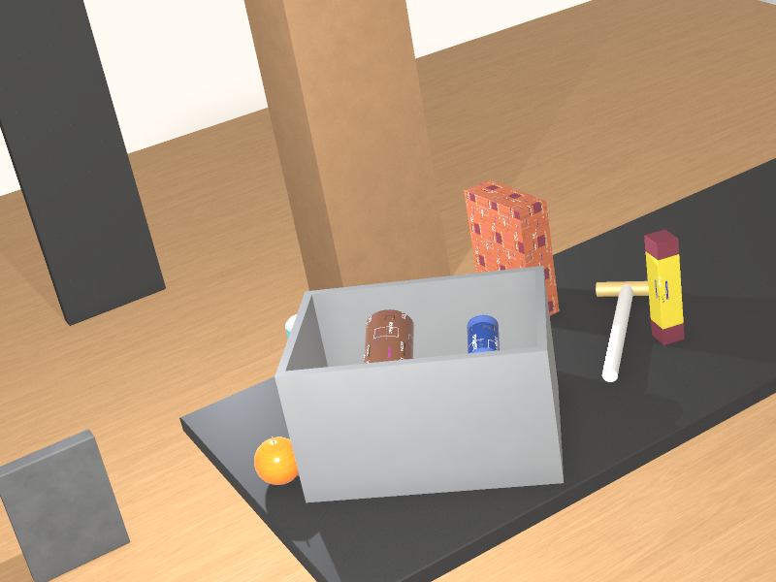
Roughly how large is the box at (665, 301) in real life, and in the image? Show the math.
Physical span ≈ 19.4 cm
Endpoints: (660, 231), (669, 342)
Span in pixels = √((669 - 660)² + (342 - 231)²) = 111 px
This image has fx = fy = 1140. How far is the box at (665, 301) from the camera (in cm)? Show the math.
Depth = focal length × physical span / span in pixels = 1140 × 19.4 / 111 = 199.2 cm
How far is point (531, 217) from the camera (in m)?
1.979
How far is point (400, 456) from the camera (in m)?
1.639
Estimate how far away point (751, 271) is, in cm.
209.6
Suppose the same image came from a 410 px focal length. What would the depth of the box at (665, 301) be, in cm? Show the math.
Depth = focal length × physical span / span in pixels = 410 × 19.4 / 111 = 71.7 cm
